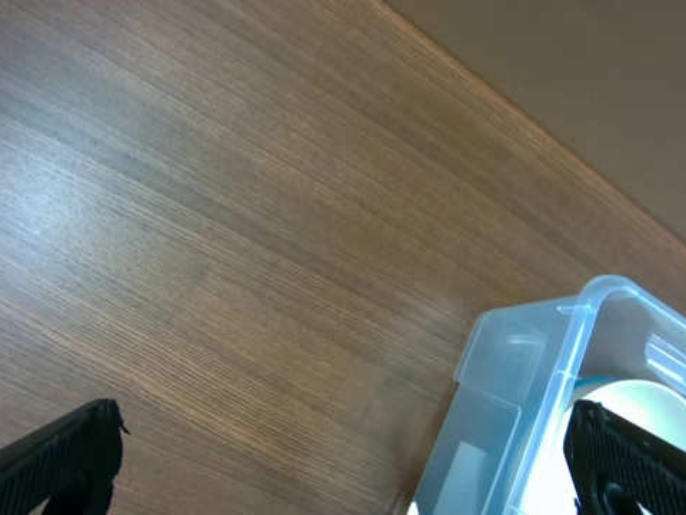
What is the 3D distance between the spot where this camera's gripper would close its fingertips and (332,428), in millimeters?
278

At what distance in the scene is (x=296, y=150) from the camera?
14.71 inches

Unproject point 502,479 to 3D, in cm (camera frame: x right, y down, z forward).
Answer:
(9.1, 12.7, 26.2)

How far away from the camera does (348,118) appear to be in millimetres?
390

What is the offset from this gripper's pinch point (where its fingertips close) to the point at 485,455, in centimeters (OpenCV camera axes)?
(9.6, 9.9, 21.4)

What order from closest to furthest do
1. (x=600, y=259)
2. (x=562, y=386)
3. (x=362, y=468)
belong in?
1. (x=562, y=386)
2. (x=362, y=468)
3. (x=600, y=259)

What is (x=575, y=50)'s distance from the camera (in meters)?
0.358

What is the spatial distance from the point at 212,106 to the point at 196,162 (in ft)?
0.153

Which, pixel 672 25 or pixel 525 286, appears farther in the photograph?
pixel 525 286

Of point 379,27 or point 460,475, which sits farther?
point 379,27

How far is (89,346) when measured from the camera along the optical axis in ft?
1.030

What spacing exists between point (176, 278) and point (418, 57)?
11.12 inches

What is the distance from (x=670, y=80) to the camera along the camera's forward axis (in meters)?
0.338

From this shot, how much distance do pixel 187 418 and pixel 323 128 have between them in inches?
9.66

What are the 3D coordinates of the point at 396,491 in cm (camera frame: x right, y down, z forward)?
(4.2, 18.5, 36.5)

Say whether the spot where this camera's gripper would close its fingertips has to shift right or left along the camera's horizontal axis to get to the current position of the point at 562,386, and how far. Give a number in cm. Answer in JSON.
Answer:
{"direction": "right", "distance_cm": 12.4}

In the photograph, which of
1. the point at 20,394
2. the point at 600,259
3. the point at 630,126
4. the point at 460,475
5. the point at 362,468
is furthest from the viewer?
the point at 600,259

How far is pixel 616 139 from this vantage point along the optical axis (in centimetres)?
41.5

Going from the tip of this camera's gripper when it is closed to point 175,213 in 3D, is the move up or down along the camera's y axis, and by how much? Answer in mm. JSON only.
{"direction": "up", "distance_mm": 66}

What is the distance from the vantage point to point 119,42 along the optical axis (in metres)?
0.343

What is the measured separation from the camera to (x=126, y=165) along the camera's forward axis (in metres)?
0.335

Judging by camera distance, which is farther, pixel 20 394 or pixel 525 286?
pixel 525 286

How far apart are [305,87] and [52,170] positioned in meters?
0.197

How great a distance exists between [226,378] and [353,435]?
0.355 ft

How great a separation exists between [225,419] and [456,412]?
0.592ft

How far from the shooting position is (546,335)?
30.1 cm

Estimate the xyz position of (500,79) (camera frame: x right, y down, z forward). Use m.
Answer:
(0.145, -0.163, 0.424)
